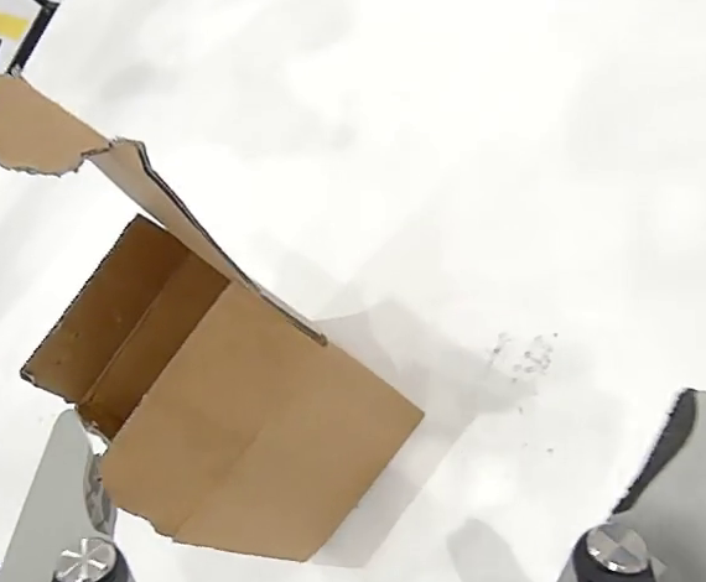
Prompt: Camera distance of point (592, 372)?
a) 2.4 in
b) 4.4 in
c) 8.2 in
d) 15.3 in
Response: c

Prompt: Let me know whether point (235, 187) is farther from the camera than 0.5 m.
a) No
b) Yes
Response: a

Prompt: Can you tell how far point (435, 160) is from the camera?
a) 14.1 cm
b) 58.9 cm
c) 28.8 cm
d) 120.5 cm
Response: c

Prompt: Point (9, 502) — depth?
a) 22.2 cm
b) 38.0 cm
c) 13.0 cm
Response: b

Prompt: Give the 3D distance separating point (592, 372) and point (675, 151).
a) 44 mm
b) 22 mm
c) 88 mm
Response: c

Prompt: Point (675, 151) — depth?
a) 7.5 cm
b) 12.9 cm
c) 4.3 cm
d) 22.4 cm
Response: d

